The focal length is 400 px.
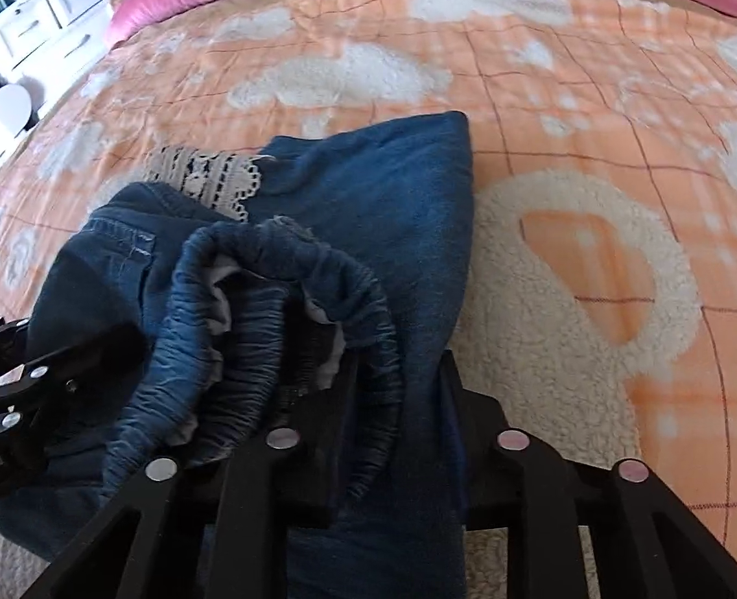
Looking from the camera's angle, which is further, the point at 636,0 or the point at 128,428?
the point at 636,0

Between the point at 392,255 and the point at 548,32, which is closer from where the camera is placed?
the point at 392,255

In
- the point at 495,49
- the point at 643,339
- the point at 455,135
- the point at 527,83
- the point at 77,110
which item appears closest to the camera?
the point at 643,339

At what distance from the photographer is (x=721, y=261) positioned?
0.12m

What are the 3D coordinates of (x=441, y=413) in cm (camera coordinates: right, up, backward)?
(1.9, -3.1, -10.3)

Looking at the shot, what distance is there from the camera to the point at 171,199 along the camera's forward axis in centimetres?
16.2

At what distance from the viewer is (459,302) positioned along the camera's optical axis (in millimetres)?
124

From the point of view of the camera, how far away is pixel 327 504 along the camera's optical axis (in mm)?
66

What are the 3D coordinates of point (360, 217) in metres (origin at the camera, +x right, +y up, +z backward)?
(-0.003, 0.031, -0.151)

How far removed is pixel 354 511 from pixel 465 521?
0.05 meters

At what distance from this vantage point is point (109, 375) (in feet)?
0.39

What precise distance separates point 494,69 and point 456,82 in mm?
29

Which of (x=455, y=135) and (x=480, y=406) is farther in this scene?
(x=455, y=135)

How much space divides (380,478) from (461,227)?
8.6cm

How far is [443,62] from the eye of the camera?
23.3 centimetres

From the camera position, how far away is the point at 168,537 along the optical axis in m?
0.06

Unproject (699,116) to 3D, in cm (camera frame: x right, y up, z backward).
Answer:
(20.6, 11.1, -16.5)

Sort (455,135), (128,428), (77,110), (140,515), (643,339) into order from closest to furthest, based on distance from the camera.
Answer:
(140,515)
(128,428)
(643,339)
(455,135)
(77,110)

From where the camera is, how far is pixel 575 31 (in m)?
0.23

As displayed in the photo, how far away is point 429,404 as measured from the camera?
107 mm

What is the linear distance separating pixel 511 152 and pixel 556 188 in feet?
0.11

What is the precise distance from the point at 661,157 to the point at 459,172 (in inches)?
4.71

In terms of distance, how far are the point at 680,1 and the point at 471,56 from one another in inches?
14.55
